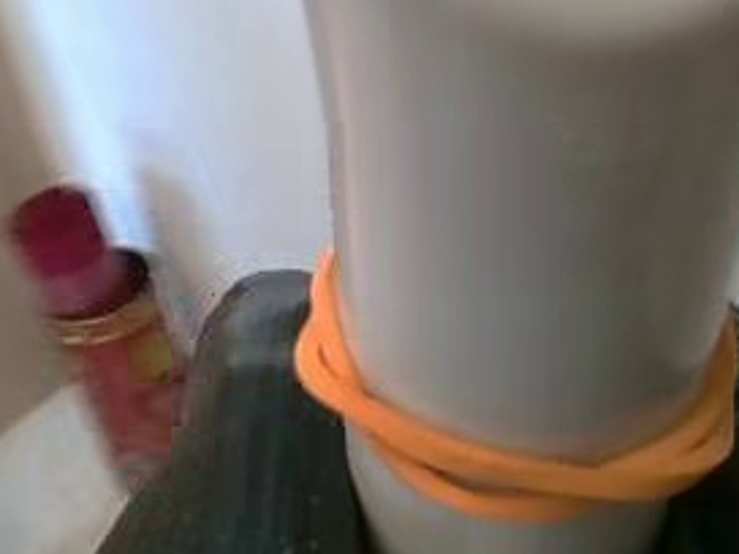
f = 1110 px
Point column 6, row 148: more than 200 centimeters from the lens or not? Return JSON. -> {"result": false}
The cream broom handle near column 539, row 93: more than 20 centimeters from the lens or not? Return JSON. -> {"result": false}
Point column 167, row 373: more than 200 centimeters from the lens or not? Return JSON. -> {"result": false}
Point column 202, row 36: more than 200 centimeters from the lens or not? Return JSON. -> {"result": false}
